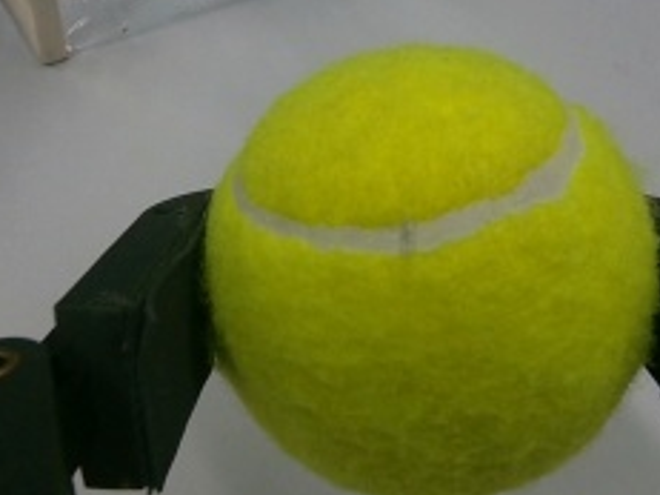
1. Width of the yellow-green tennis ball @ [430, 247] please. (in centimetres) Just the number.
5.4
